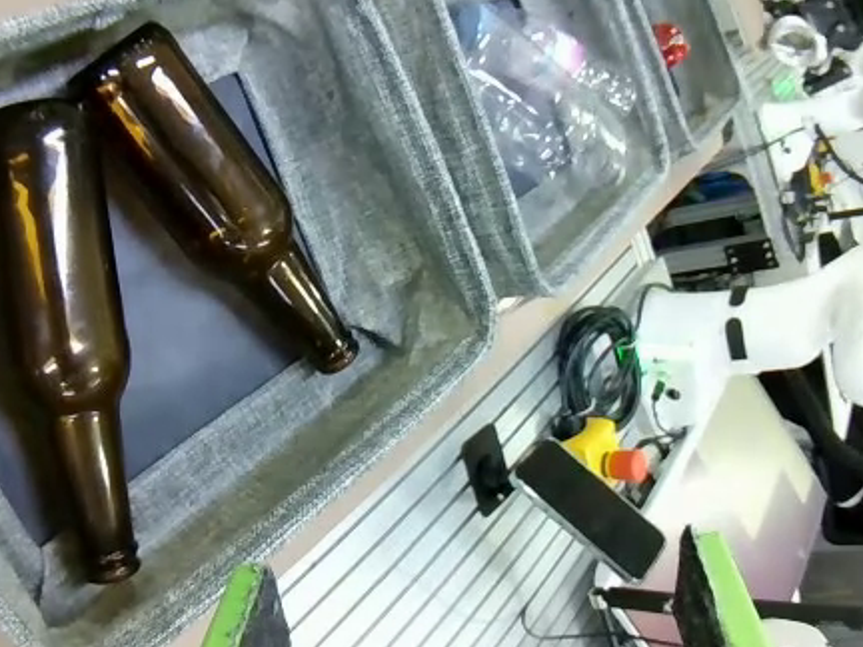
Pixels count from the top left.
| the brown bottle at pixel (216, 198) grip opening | 5.2 cm |
